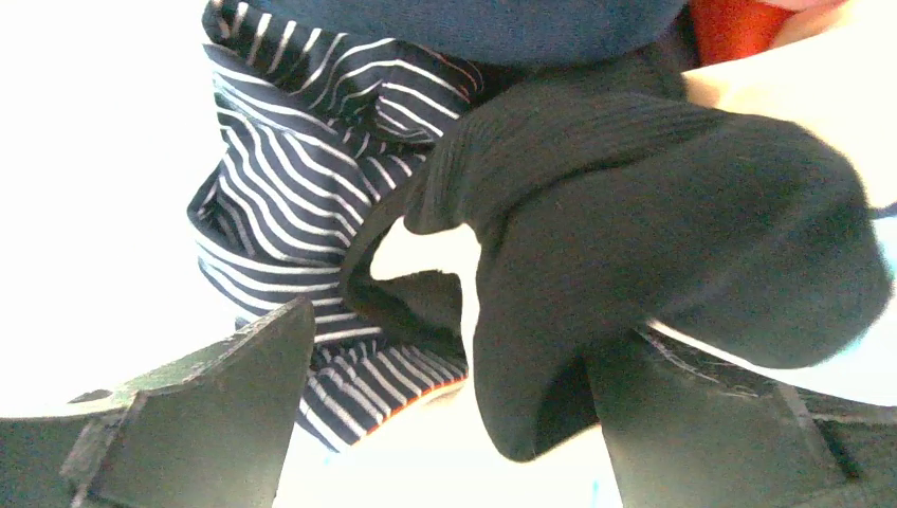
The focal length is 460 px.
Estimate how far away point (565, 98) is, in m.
0.107
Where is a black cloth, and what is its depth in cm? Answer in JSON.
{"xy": [652, 206], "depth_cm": 9.5}
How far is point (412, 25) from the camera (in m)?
0.110
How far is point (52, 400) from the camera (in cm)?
24.5
